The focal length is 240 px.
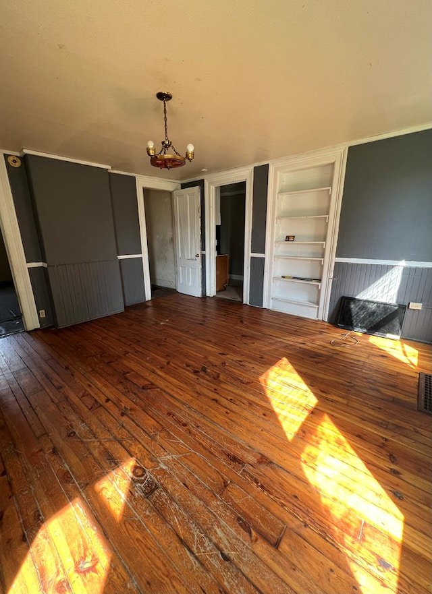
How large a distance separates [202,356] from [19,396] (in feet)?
5.80

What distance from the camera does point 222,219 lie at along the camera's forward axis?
7262mm

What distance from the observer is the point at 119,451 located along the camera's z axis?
1.60 meters

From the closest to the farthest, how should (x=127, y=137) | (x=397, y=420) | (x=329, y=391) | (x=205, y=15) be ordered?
(x=205, y=15)
(x=397, y=420)
(x=329, y=391)
(x=127, y=137)

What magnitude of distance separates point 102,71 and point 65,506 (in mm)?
2849

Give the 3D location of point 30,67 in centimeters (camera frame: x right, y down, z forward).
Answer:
(-132, -164, 168)

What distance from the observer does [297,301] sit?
4223mm

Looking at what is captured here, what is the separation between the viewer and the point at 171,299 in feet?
17.6

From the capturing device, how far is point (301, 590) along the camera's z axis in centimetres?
97

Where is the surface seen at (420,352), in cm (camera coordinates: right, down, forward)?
(247, 67, 286)

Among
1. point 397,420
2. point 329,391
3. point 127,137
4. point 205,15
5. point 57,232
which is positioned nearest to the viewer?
point 205,15

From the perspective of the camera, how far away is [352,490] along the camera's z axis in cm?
136

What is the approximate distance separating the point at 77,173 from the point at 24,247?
1395 mm

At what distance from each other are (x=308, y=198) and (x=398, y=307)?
214cm

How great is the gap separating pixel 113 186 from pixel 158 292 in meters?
2.55

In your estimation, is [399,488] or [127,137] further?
[127,137]

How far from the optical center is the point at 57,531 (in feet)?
3.86

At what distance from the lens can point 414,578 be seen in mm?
1010

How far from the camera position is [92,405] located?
203 cm

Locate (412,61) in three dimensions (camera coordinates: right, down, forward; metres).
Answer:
(1.40, -1.68, 1.69)

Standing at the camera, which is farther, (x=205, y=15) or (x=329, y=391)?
(x=329, y=391)

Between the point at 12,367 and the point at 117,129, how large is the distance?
9.59 ft

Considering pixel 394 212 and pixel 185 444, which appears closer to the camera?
pixel 185 444
